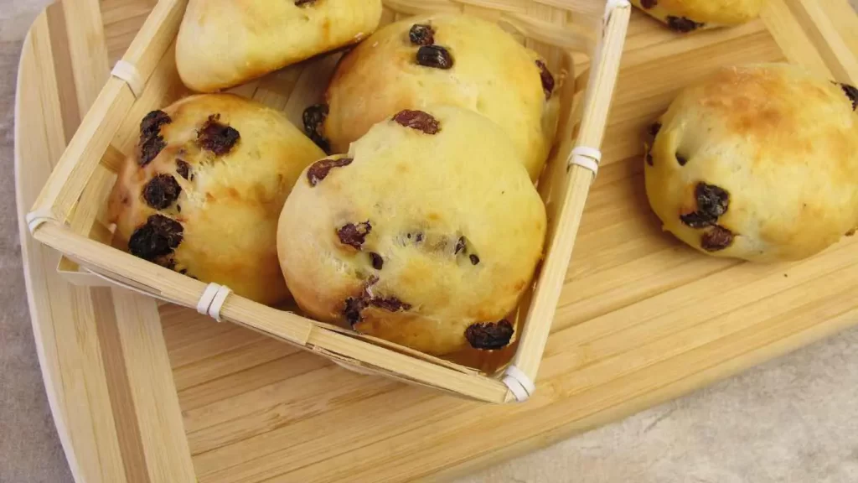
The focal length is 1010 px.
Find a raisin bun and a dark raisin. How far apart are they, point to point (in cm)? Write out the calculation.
Raisin bun: at (416, 232), depth ~ 25.0 cm
Dark raisin: at (155, 238), depth ~ 27.3 cm
Offset in the image plane ~ 7.1 cm
Depth offset = 27.3 - 25.0 = 2.3 cm
Straight-line distance = sqrt(offset in the image plane**2 + depth offset**2) = sqrt(7.1**2 + 2.3**2) = 7.5 cm
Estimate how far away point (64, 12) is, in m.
0.362
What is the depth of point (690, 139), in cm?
31.4
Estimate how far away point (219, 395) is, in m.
0.305
